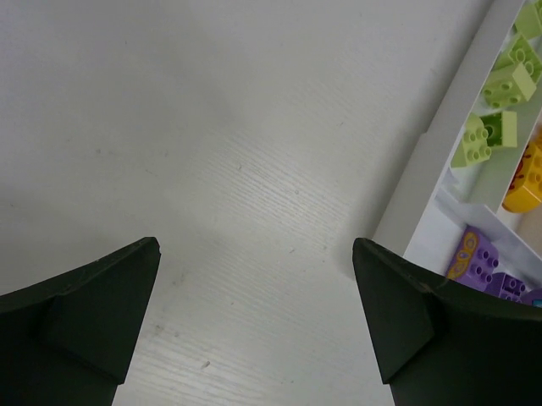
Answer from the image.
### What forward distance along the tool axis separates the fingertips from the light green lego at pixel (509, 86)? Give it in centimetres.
~19.1 cm.

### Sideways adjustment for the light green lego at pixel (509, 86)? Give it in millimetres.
Right: 222 mm.

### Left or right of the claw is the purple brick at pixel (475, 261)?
Right.

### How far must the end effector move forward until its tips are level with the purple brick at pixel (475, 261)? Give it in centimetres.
~6.7 cm.

